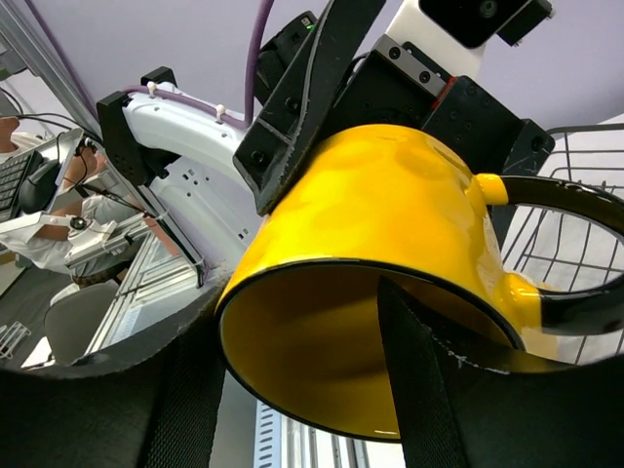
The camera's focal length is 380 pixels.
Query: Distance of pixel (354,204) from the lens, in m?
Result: 0.092 meters
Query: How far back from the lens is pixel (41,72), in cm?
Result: 64.2 centimeters
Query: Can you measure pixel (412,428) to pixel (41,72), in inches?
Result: 31.4 inches
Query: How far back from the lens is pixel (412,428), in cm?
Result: 10.1 centimeters
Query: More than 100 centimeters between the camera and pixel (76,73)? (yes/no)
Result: No
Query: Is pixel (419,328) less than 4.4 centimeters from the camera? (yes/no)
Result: No
